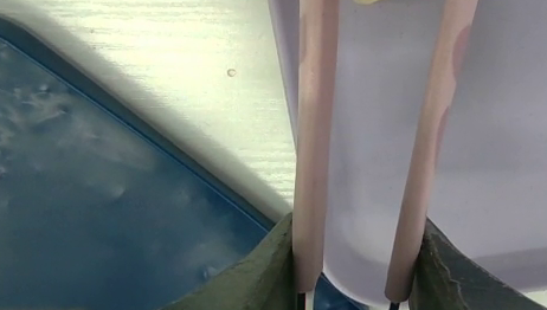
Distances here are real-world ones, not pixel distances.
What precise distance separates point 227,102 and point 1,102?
0.215 ft

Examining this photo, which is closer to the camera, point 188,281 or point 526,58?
point 526,58

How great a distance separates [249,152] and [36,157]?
2.61 inches

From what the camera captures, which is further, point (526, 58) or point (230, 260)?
point (230, 260)

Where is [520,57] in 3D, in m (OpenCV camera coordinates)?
(0.076, -0.030, 0.147)

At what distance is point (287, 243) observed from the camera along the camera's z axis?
112 millimetres

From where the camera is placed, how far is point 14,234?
192mm

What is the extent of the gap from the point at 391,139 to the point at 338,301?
0.076 meters

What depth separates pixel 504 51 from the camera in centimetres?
14.7

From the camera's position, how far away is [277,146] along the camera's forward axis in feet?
0.559

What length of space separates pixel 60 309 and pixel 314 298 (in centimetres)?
15.8

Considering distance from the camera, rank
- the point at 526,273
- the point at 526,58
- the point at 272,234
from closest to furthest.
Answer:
the point at 272,234 → the point at 526,58 → the point at 526,273

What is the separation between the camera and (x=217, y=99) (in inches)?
6.40

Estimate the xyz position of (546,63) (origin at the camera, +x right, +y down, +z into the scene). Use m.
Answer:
(0.085, -0.029, 0.148)

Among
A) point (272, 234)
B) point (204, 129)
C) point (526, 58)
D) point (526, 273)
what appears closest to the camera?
point (272, 234)

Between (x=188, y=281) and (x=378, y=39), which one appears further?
(x=188, y=281)

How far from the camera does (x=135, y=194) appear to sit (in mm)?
181

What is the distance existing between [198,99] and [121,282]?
8.3 cm

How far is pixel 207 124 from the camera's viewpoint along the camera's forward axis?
0.550 feet

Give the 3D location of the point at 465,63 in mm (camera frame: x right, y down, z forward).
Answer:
(59, -28, 150)

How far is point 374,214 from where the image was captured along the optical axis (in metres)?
0.181

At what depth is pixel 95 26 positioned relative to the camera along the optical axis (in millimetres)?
153

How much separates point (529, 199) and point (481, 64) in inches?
2.34
